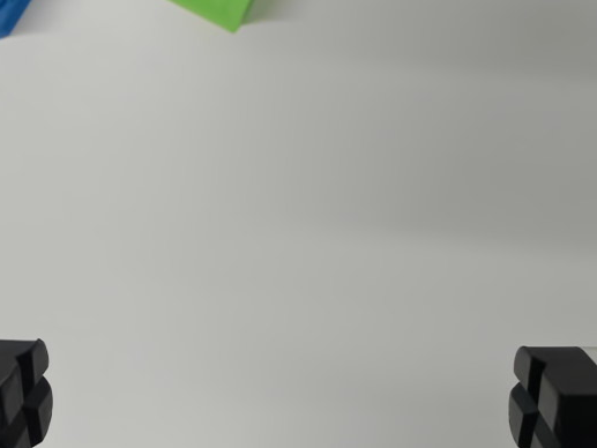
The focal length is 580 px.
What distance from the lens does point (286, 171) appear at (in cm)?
38.9

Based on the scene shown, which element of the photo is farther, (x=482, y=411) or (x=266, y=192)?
(x=482, y=411)

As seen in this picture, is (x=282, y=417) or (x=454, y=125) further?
(x=282, y=417)

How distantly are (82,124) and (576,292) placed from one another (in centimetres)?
36.3

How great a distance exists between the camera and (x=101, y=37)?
0.354m

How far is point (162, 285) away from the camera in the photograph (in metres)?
0.421

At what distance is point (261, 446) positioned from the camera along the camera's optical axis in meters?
0.480

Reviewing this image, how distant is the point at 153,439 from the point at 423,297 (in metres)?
0.243

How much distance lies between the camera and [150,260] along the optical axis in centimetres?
41.3

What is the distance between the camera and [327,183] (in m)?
0.393

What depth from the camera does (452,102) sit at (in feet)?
1.225

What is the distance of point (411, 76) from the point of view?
36.7cm

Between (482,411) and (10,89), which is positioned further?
(482,411)

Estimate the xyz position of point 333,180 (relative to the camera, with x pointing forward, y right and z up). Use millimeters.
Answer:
(392, 23, 29)

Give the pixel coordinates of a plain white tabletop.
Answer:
(296, 203)

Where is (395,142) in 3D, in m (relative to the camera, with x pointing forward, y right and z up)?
(0.383, 0.064, 0.054)

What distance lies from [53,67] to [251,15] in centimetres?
12.7

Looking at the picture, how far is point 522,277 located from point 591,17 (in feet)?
0.585
